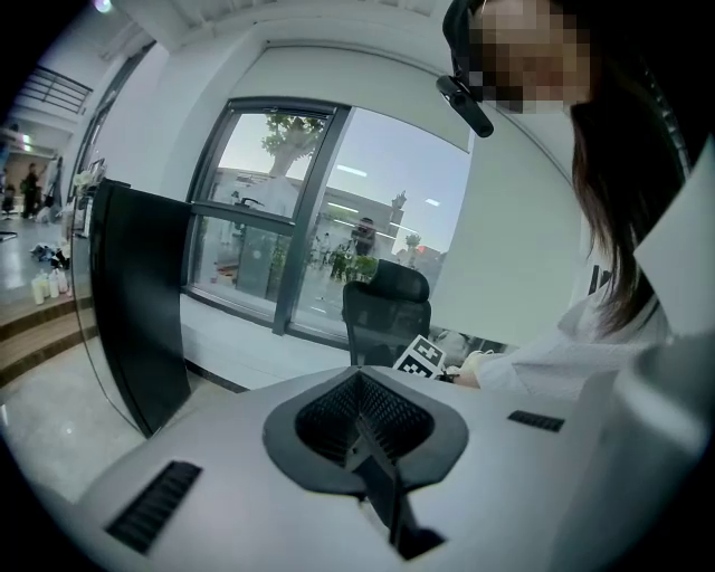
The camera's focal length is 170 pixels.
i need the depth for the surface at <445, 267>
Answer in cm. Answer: About 97.5 cm.
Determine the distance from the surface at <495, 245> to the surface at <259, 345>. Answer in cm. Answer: About 164.8 cm.
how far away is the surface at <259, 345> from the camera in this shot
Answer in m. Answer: About 0.881 m.
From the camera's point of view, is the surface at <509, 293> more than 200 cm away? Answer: No.
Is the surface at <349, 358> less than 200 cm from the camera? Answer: Yes.
